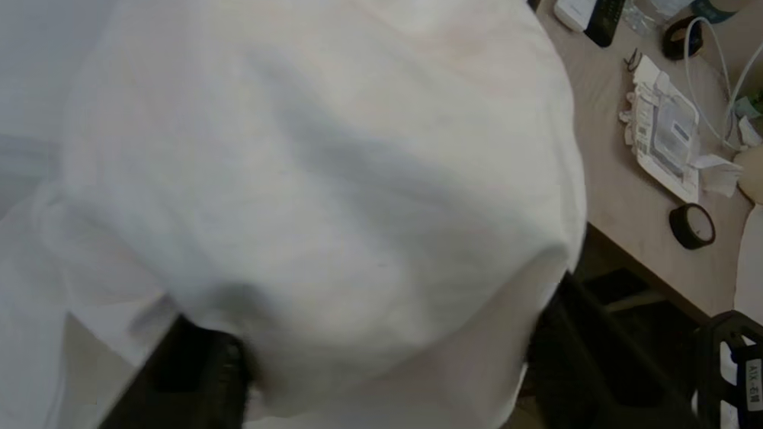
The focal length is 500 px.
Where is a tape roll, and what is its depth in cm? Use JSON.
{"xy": [692, 226], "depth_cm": 58.1}
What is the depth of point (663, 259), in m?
0.567
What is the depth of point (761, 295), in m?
0.611
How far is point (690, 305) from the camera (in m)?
0.572
